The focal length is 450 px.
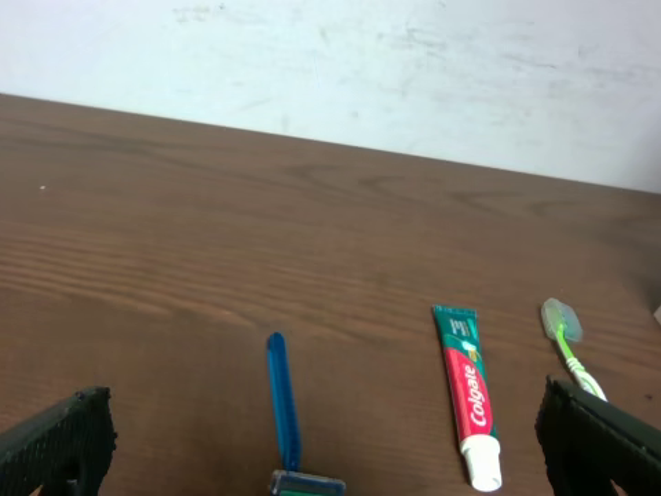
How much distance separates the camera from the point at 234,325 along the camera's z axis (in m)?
0.318

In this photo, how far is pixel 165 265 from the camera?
0.357 meters

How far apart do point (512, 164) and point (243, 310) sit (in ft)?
1.460

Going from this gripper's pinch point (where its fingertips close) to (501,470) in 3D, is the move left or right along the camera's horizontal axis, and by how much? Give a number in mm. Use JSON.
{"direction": "right", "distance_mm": 104}

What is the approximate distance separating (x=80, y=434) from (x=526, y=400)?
0.964ft

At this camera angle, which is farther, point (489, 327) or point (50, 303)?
point (489, 327)

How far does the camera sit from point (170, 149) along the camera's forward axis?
1.694 feet

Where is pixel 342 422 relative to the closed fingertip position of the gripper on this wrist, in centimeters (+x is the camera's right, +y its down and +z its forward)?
(1.1, 7.1, 17.5)

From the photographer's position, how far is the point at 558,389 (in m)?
0.088

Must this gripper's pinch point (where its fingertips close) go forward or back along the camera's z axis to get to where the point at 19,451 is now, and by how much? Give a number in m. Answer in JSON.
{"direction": "back", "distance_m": 0.027}

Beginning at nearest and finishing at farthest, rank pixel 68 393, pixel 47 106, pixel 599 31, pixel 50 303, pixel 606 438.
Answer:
pixel 606 438 → pixel 68 393 → pixel 50 303 → pixel 599 31 → pixel 47 106

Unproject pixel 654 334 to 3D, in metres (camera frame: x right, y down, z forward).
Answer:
(0.275, 0.073, 0.384)

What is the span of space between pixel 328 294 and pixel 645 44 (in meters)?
0.474

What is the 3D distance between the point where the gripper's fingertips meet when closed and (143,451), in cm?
18.7

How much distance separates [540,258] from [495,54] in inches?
9.75

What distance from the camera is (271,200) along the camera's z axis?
461mm

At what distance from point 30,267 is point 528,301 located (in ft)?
1.333

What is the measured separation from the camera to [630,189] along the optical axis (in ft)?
2.052

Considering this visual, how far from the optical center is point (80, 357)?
0.275 metres

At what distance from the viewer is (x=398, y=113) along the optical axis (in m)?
0.571

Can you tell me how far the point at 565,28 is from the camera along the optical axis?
50.6 centimetres

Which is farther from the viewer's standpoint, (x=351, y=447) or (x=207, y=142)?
(x=207, y=142)

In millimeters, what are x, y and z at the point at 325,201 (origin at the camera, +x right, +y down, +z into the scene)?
(-6, -49, 475)

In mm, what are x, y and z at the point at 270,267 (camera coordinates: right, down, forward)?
(-51, 17, 375)

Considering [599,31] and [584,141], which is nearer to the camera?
[599,31]

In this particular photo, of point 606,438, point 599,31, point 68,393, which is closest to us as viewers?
point 606,438

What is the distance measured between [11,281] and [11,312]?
0.107 ft
